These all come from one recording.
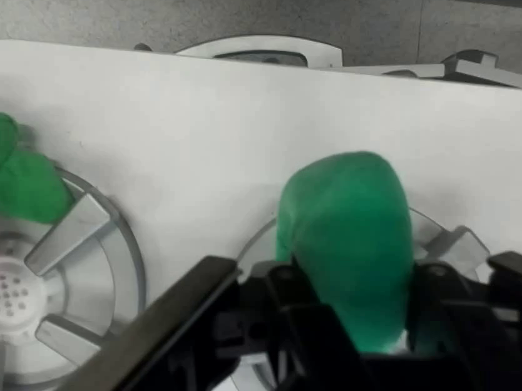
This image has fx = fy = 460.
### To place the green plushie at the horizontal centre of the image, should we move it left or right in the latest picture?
right

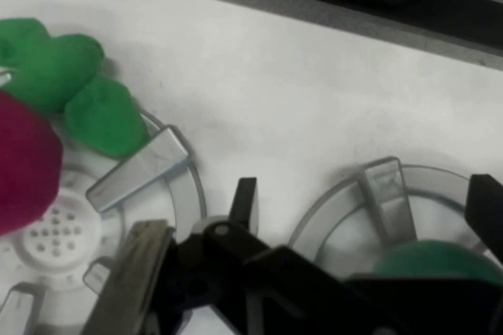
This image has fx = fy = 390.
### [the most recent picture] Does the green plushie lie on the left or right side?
left

